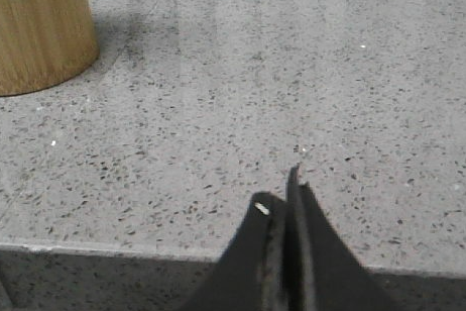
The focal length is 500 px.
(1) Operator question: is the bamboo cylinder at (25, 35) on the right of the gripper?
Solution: no
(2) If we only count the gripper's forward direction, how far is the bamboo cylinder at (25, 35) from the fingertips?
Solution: Around 0.147 m to go.
